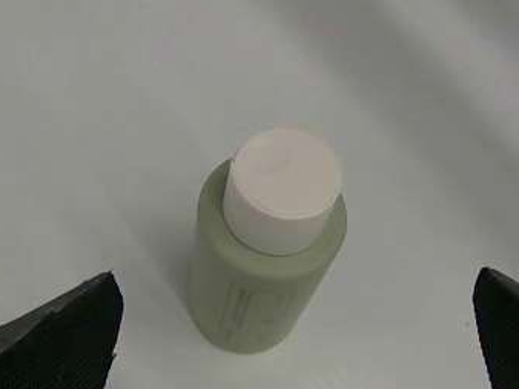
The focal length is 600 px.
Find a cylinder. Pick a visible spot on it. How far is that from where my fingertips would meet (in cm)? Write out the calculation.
Where the fingertips would meet: at (295, 285), depth ~ 14.9 cm
Cylinder: at (264, 243), depth ~ 23.5 cm
Ahead = object depth - fingertip depth = 23.5 - 14.9 = 8.6 cm
Right of the fingertips ~ -1.3 cm
Down from the fingertips ~ -0.6 cm
Distance = sqrt(ahead**2 + right**2 + down**2) = sqrt(8.6**2 + (-1.3)**2 + (-0.6)**2) = 8.7 cm
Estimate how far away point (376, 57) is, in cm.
47.0
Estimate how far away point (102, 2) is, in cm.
44.4
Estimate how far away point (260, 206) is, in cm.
22.1
